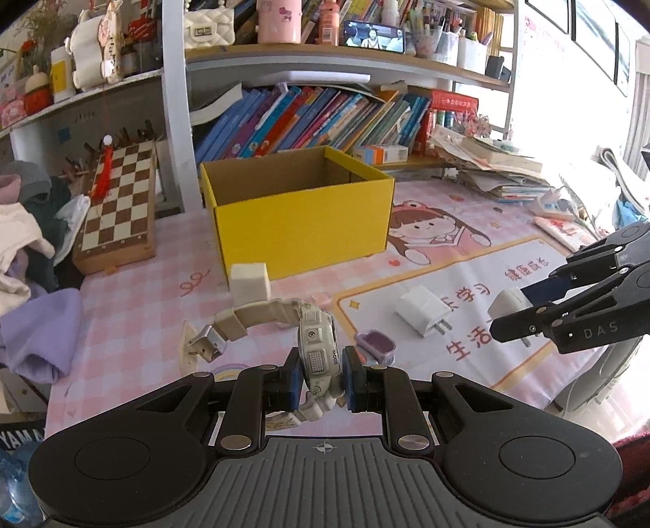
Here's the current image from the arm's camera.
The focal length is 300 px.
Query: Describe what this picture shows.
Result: A black gripper holds a cream wristwatch over a cluttered desk with a pink checked cover, white plugs, a yellow box and shelves of books, while another robotic arm reaches in from the right.
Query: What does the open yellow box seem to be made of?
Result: Cardboard
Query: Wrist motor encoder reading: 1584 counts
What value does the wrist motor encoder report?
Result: The wrist motor encoder reports 1584 counts.
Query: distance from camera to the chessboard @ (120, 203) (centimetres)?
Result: 42.1 centimeters.
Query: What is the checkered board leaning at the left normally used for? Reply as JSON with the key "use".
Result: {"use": "playing chess or checkers"}
